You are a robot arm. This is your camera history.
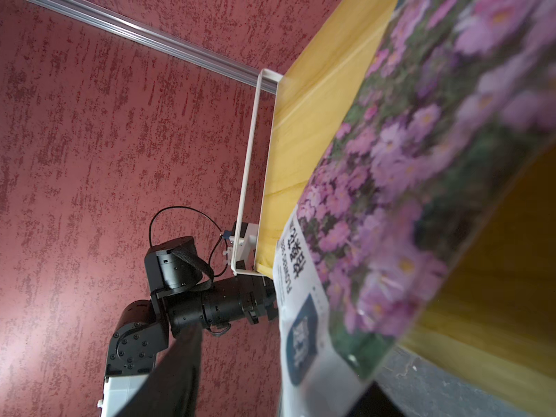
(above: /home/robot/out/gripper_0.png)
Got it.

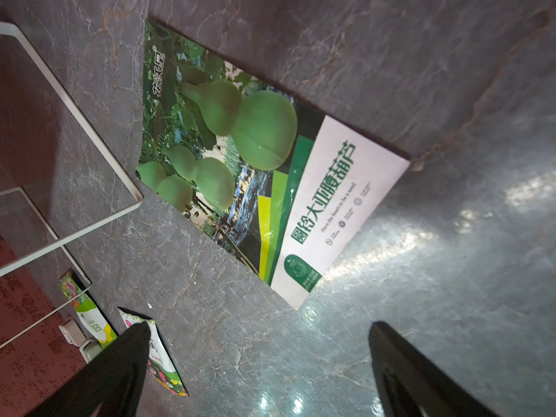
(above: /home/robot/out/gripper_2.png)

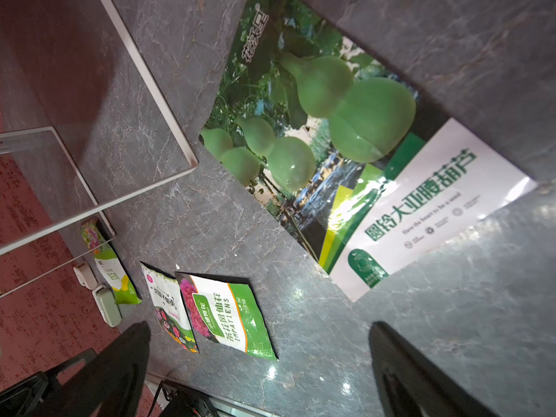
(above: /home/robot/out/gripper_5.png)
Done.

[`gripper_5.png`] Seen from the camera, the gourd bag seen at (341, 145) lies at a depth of 148 mm.
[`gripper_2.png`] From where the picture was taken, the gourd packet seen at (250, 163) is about 151 mm away.
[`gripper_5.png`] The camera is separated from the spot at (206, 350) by 375 mm.
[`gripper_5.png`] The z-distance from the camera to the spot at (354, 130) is 142 mm.
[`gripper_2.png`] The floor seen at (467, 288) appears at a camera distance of 129 mm.
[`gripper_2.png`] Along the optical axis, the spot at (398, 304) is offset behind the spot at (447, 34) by 54 mm.
